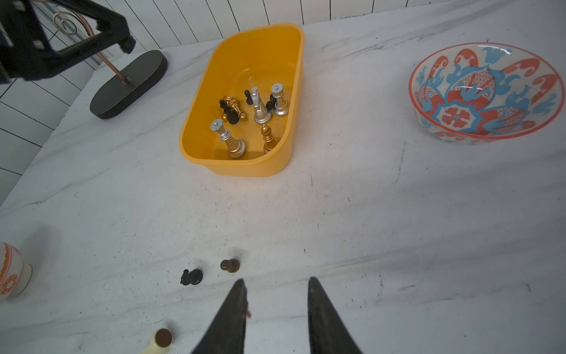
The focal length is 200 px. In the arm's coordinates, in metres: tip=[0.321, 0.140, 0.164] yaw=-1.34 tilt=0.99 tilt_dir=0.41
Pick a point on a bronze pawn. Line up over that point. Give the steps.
Bronze pawn: pixel (229, 265)
Going straight down, the gripper lands at: (310, 293)
Error right in the picture ≈ -0.090 m
Error up in the picture ≈ 0.026 m
Picture right, in the arm's axes = (cos(yaw), sin(yaw)) = (cos(-1.34), sin(-1.34)) = (0.229, -0.973)
Picture up, in the arm's axes = (-sin(yaw), cos(yaw)) = (0.973, 0.229)
Move = error right * picture right + error up * picture up = -0.090 * (0.229, -0.973) + 0.026 * (0.973, 0.229) = (0.005, 0.094) m
Target = tip + move = (0.321, 0.140) + (0.005, 0.094) = (0.326, 0.234) m
Length of the move = sqrt(0.005^2 + 0.094^2) = 0.094 m
Already lined up (within 0.02 m)? 0.094 >= 0.02, so no
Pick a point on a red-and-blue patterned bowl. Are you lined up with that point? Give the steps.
Red-and-blue patterned bowl: pixel (487, 91)
Going straight down, the gripper lands at: (310, 293)
Error right in the picture ≈ 0.227 m
Error up in the picture ≈ 0.195 m
Picture right, in the arm's axes = (cos(yaw), sin(yaw)) = (cos(-1.34), sin(-1.34)) = (0.229, -0.973)
Picture up, in the arm's axes = (-sin(yaw), cos(yaw)) = (0.973, 0.229)
Move = error right * picture right + error up * picture up = 0.227 * (0.229, -0.973) + 0.195 * (0.973, 0.229) = (0.242, -0.176) m
Target = tip + move = (0.321, 0.140) + (0.242, -0.176) = (0.563, -0.036) m
Length of the move = sqrt(0.242^2 + (-0.176)^2) = 0.299 m
Lined up (within 0.02 m)? 0.299 >= 0.02, so no
